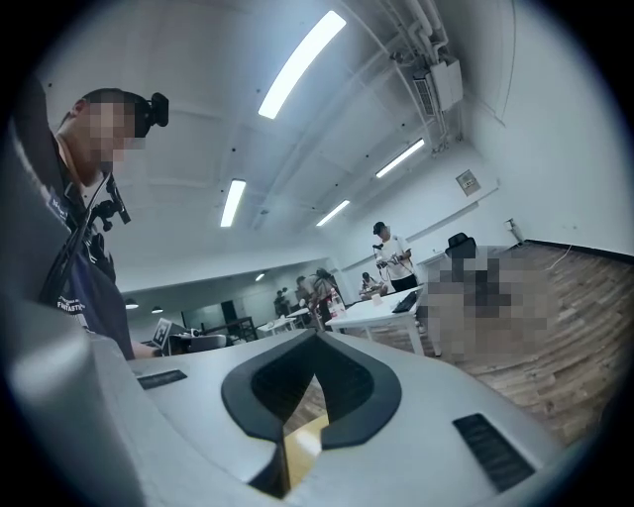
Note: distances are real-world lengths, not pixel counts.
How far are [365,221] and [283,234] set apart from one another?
116.41 inches

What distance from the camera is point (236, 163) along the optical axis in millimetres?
2547

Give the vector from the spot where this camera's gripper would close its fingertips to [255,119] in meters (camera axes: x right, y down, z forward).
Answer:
(-0.988, -2.218, 1.773)

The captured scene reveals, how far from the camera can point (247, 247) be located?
4325mm

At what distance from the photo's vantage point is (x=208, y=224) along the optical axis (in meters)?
3.759

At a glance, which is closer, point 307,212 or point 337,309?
point 337,309

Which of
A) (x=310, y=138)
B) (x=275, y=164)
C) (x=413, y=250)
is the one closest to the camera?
(x=310, y=138)

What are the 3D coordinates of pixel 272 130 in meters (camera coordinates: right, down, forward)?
(-0.759, -2.145, 2.171)

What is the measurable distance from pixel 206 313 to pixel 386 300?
8.948m

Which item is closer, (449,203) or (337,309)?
(337,309)

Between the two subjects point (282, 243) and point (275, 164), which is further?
point (282, 243)

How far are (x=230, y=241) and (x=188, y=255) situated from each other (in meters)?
1.227

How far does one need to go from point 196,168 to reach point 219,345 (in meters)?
3.452

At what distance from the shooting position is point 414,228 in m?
4.019

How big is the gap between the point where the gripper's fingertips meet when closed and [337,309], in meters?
1.464

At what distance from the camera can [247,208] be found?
3.854 m

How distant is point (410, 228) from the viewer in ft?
13.476

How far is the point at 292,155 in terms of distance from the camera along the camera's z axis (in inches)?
104.06

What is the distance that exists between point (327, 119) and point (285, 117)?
72.4 cm

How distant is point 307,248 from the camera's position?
5.734 meters

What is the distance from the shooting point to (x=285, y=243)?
206.27 inches

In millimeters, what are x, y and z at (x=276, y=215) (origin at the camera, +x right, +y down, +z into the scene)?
(-1212, -1122, 4504)

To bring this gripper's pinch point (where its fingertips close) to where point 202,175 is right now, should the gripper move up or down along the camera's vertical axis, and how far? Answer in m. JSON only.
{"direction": "up", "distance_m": 1.605}

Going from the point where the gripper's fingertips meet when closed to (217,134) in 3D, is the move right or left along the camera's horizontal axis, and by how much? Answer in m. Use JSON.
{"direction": "left", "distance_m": 1.645}

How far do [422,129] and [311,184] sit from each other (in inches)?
119.96

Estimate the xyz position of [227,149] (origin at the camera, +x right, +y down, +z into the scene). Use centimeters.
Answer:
(-160.7, -186.2, 217.6)

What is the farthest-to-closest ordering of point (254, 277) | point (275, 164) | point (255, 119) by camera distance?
point (254, 277) → point (275, 164) → point (255, 119)
